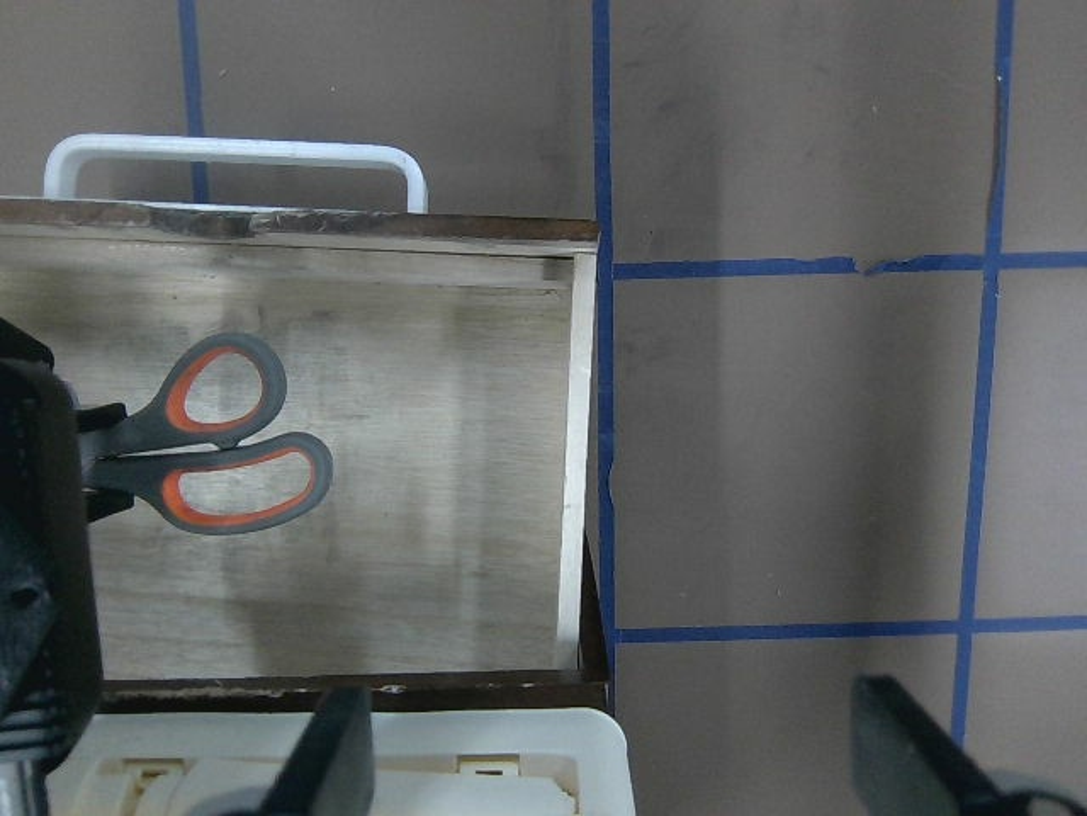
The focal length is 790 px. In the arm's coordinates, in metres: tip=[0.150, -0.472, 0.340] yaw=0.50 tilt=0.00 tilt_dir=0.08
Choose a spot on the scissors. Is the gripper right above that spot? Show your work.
Scissors: pixel (111, 434)
Going straight down, the gripper lands at: (577, 503)
Gap right in the image ≈ -0.182 m
Gap up in the image ≈ 0.038 m
Image right, in the arm's axes = (cos(yaw), sin(yaw)) = (cos(0.50), sin(0.50)) = (0.878, 0.479)
Image up, in the arm's axes = (-sin(yaw), cos(yaw)) = (-0.479, 0.878)
Move = gap right × image right + gap up × image up = -0.182 × (0.878, 0.479) + 0.038 × (-0.479, 0.878) = (-0.178, -0.054) m
New position = tip + move = (0.150, -0.472) + (-0.178, -0.054) = (-0.028, -0.526) m
Distance to move = √((-0.178)² + (-0.054)²) = 0.186 m
Lined up (within 0.02 m)? 0.186 ≥ 0.02, so no
